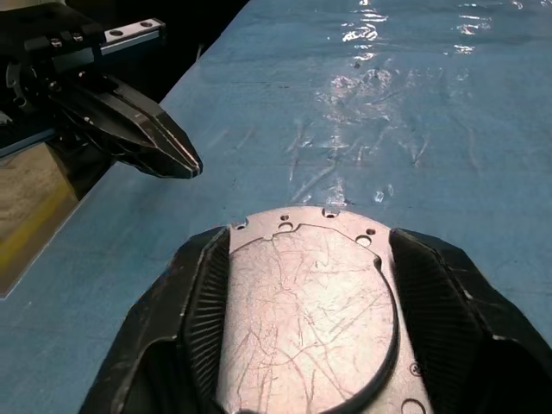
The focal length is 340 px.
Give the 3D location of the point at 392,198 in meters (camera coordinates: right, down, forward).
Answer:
(0.063, -0.005, 0.181)

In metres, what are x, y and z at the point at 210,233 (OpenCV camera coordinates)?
(-0.018, 0.007, 0.098)

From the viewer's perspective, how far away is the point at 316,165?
0.685 ft

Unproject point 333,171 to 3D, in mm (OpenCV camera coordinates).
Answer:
(36, -22, 203)

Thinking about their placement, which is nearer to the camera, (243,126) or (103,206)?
(103,206)

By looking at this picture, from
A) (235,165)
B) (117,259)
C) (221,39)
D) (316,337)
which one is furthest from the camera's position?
(221,39)

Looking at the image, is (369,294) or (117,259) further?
(117,259)

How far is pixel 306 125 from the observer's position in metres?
0.243

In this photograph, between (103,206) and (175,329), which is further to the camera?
(103,206)

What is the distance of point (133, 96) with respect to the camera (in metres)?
0.155

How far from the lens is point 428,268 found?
8.1cm

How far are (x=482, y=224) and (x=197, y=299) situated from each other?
0.150 meters

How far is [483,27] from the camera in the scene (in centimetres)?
33.3

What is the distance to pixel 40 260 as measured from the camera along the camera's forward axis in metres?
0.183

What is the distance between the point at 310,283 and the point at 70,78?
14.2 centimetres

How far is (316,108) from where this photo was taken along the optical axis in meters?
0.259

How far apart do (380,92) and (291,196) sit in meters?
0.131

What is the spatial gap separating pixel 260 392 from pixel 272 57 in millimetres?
331

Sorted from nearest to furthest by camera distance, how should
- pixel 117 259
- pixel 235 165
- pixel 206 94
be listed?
pixel 117 259 < pixel 235 165 < pixel 206 94

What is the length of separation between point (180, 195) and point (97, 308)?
7.7 centimetres

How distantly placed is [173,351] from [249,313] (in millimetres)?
28

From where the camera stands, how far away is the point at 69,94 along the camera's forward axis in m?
0.149

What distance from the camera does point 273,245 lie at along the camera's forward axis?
10.3cm
